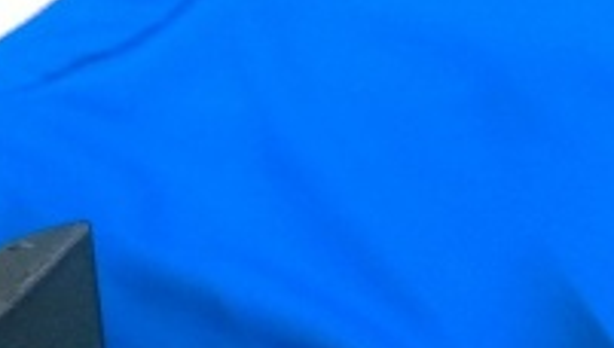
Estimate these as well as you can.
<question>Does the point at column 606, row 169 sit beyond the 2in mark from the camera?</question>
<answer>yes</answer>
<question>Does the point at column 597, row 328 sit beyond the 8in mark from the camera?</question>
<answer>no</answer>
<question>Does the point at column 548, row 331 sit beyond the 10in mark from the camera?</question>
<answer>no</answer>
